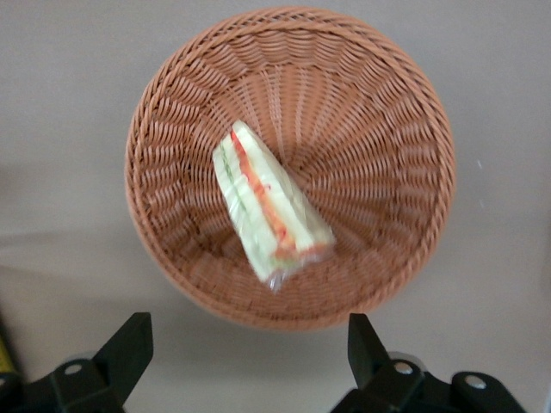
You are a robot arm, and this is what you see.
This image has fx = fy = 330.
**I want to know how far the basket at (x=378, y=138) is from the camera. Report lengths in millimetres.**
321

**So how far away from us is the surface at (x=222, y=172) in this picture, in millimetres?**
300

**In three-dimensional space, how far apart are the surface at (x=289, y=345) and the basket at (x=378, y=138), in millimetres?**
269

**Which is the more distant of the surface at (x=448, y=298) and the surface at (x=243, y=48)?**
surface at (x=448, y=298)

